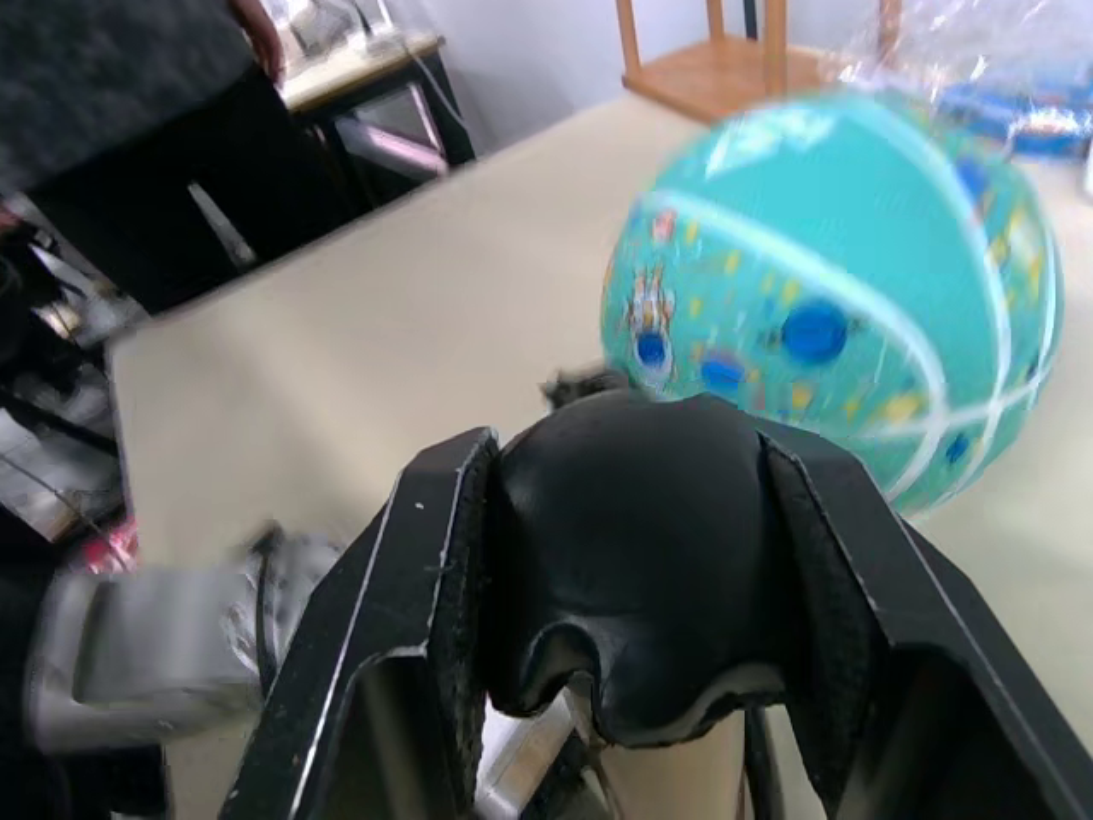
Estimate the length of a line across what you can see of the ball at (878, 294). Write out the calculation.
Real span ≈ 15.1 cm
Edges: (651, 188), (1047, 373)
Span in the image = √((1047 − 651)² + (373 − 188)²) = 437 px
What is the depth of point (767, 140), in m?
0.227
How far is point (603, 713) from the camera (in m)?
0.061
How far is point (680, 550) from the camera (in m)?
0.067
